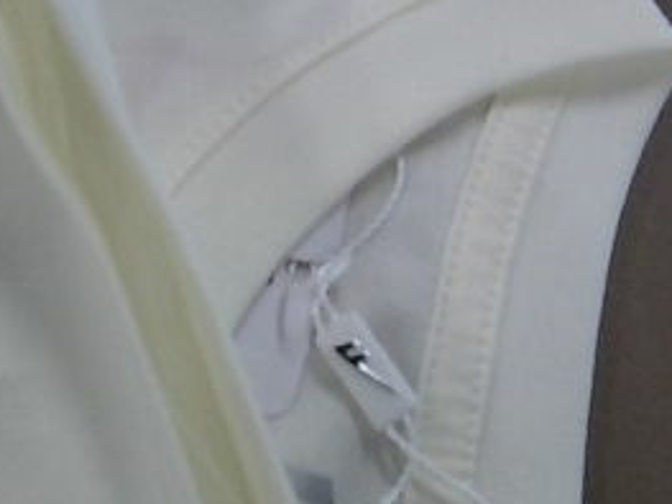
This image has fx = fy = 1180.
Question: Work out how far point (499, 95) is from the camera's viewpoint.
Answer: approximately 202 mm

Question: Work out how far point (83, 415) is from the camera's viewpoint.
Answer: approximately 184 mm

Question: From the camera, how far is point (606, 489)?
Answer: approximately 191 mm

